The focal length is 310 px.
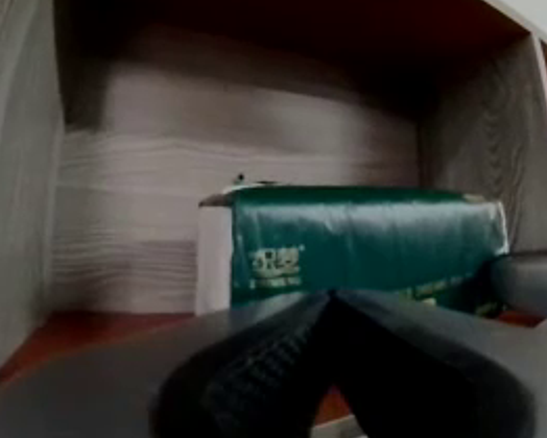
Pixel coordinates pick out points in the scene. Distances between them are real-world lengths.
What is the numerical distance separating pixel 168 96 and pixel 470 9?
21.6cm

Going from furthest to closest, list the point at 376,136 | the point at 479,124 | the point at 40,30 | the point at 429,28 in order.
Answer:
the point at 376,136 → the point at 479,124 → the point at 429,28 → the point at 40,30

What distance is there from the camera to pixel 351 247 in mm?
124

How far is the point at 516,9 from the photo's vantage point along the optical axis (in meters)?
0.39

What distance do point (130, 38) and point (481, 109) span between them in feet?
0.92

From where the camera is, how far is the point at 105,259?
0.643 ft

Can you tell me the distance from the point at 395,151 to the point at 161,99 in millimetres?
207

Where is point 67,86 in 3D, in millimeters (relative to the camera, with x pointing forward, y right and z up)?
(170, -131, 75)

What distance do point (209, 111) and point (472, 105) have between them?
21.5 centimetres

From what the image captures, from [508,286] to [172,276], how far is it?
0.632 feet

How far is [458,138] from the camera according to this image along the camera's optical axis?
0.24 meters

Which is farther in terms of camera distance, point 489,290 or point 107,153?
point 107,153

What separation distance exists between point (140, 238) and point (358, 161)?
0.18m

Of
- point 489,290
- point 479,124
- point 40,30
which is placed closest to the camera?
point 40,30

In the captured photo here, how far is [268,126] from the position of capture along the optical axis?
0.761 ft

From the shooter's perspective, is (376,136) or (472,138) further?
(376,136)

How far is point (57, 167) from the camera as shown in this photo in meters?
0.18

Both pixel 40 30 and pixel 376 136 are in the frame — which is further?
pixel 376 136

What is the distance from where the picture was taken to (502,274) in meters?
0.13

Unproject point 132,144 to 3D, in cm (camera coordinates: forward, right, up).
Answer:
(19.9, -9.4, 4.6)

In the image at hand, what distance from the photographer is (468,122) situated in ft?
0.74

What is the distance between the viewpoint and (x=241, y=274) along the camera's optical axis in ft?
0.39

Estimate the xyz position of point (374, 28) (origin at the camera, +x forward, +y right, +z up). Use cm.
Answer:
(18.9, 7.1, 13.5)
